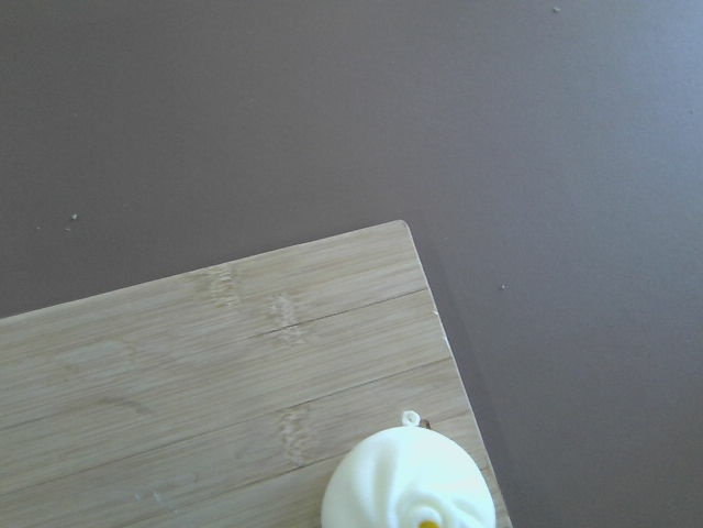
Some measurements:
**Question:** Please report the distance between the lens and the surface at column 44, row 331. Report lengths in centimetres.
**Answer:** I'd say 20.3 centimetres.

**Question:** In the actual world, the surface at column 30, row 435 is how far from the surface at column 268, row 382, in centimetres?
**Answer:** Approximately 9.0 centimetres.

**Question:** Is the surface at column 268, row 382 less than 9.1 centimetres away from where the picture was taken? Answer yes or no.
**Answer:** no

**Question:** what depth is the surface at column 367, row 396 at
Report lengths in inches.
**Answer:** Estimated at 8.3 inches.

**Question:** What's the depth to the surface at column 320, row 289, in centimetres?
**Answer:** 22.1 centimetres from the camera.

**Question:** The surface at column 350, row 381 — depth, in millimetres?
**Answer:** About 212 millimetres.

